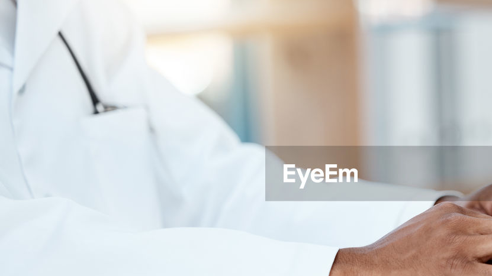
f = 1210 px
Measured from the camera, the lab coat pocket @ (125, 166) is 1.29 m away.
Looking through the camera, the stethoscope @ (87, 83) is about 1.31 m away.
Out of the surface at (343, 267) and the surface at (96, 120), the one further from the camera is the surface at (96, 120).
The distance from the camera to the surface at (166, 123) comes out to 1.37 m.
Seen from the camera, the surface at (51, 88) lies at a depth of 1.25 m.
